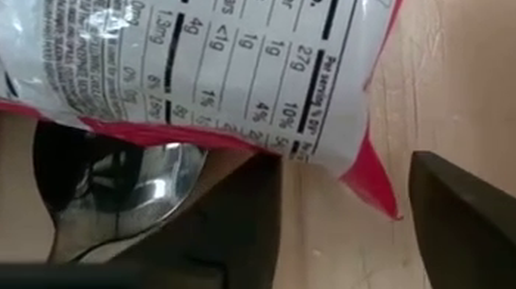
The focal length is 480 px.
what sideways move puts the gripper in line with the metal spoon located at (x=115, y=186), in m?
left by 0.055 metres
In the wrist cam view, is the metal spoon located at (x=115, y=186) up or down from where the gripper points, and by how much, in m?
down by 0.006 metres
